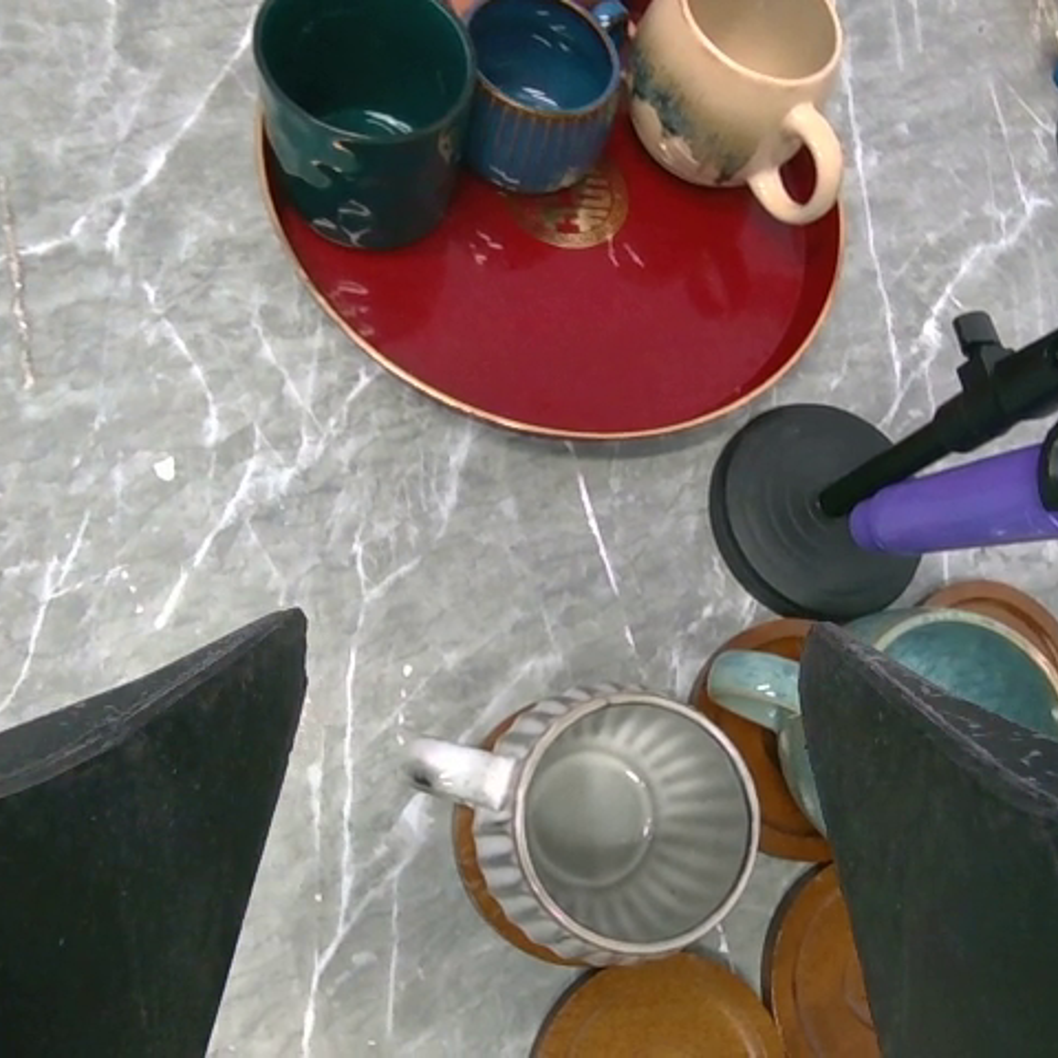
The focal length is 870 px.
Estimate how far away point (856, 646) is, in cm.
12.7
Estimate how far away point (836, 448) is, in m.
0.433
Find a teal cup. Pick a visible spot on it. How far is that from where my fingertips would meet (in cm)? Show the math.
Where the fingertips would meet: at (551, 637), depth ≈ 14.9 cm
Teal cup: at (364, 78), depth ≈ 39.9 cm
Forward = object depth − fingertip depth = 39.9 − 14.9 = 25.0 cm
Right of the fingertips ≈ -9.7 cm
Down from the fingertips ≈ -23.0 cm
Distance = √(forward² + right² + down²) = √(25.0² + (-9.7)² + (-23.0)²) = 35.3 cm
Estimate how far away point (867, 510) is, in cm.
37.5
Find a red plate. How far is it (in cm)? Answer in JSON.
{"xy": [629, 303], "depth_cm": 44.5}
